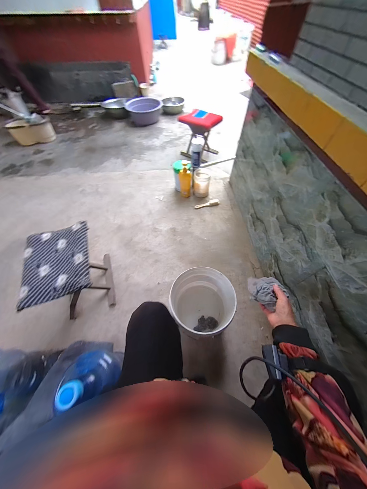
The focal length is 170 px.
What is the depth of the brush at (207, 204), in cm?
126.0
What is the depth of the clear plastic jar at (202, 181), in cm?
128.2
